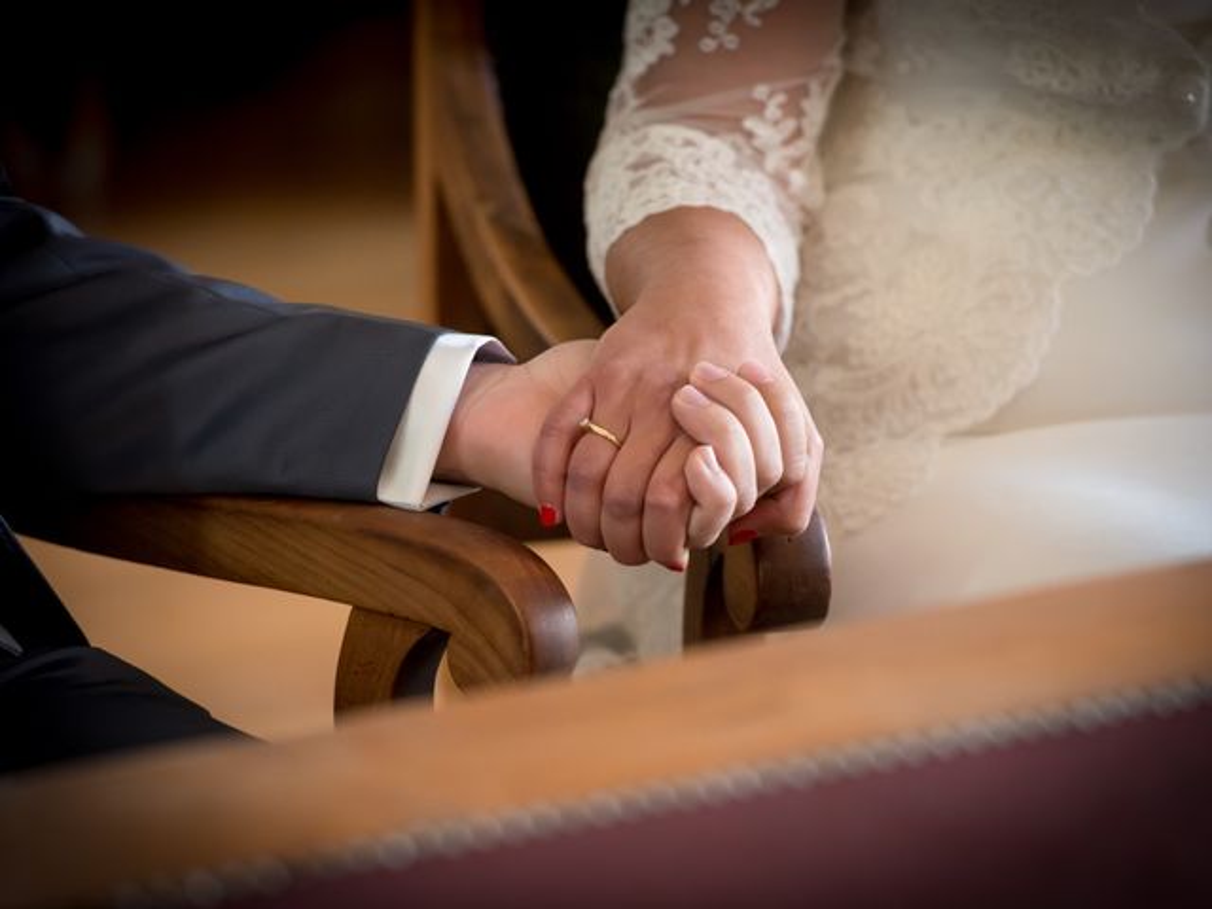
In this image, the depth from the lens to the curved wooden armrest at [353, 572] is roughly 82.1 cm.
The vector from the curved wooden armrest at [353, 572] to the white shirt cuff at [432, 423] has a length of 7.0 cm.
